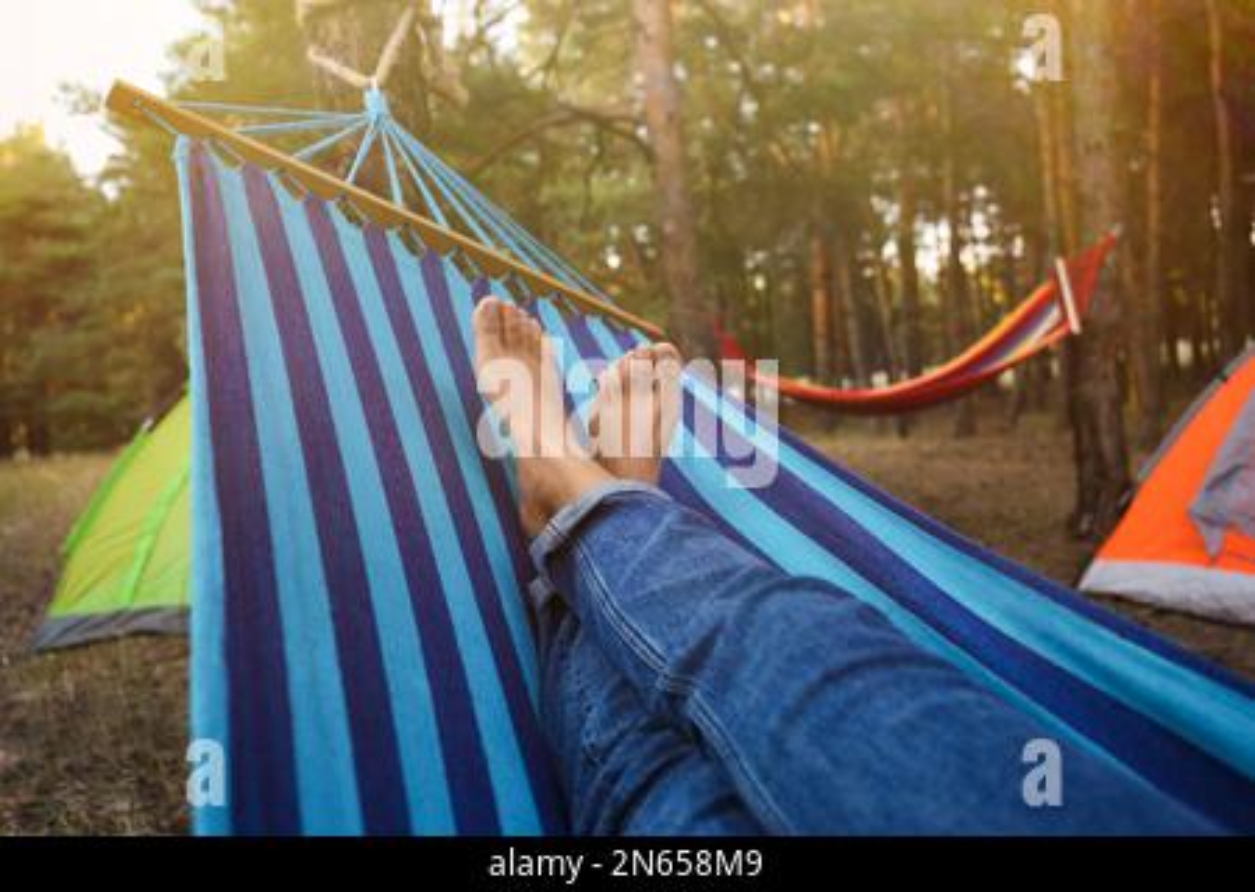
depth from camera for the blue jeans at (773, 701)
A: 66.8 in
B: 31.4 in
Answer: B
